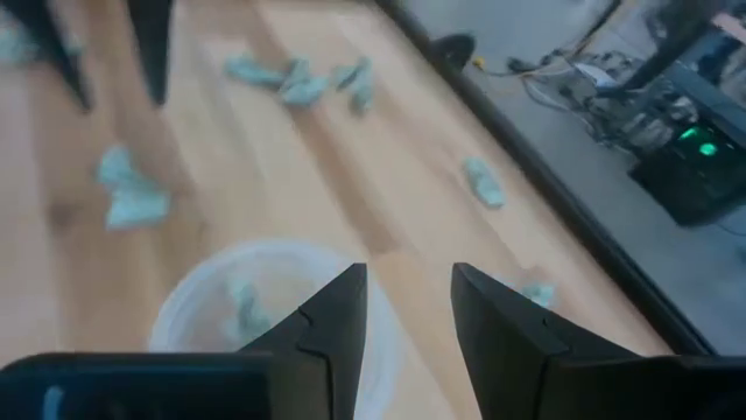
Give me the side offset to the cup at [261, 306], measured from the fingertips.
0.078 meters left

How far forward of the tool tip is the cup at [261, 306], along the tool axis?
0.095 meters

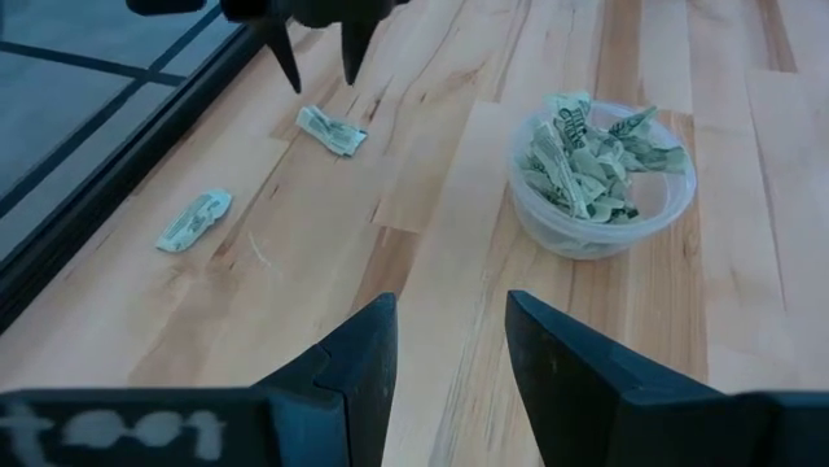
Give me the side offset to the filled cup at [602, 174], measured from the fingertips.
0.091 meters right

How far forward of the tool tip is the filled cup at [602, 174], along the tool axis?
0.132 meters

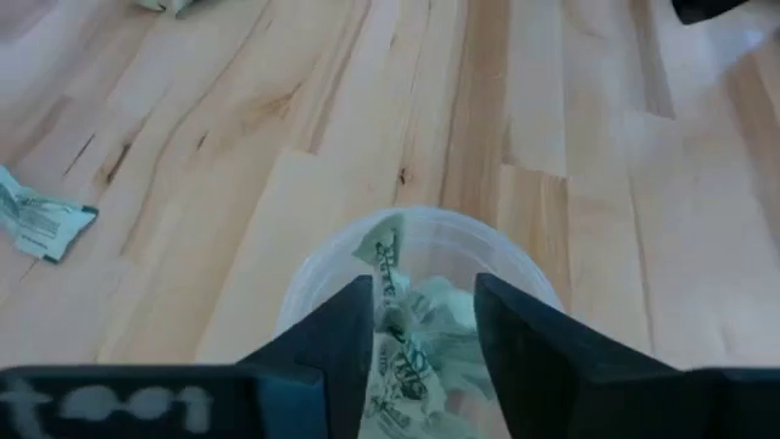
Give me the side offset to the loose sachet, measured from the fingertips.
0.180 meters left

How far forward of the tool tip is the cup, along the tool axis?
0.064 meters

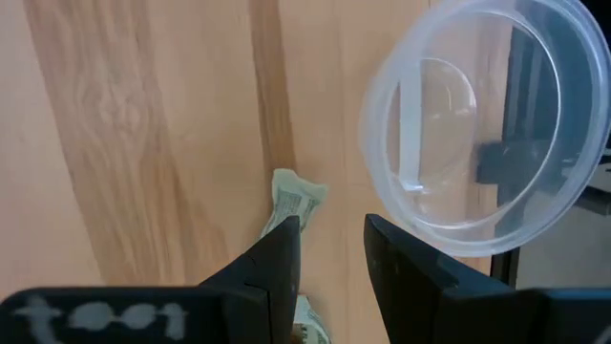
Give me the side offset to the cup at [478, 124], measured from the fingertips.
0.089 meters right

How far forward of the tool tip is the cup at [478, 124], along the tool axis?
0.081 meters

